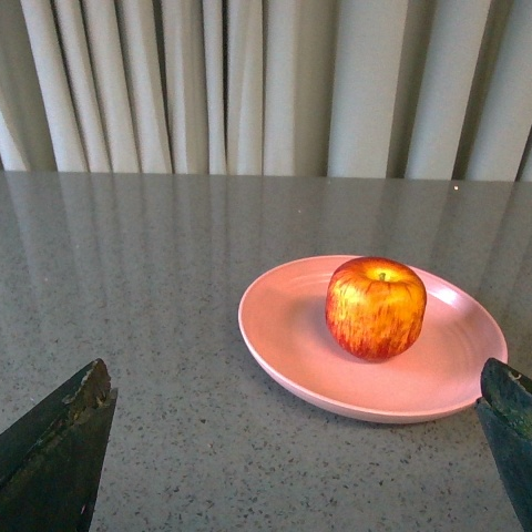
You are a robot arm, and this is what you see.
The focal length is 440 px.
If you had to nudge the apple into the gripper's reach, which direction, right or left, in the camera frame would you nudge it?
left

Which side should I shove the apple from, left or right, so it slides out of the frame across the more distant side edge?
right

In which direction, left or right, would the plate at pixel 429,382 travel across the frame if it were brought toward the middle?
left

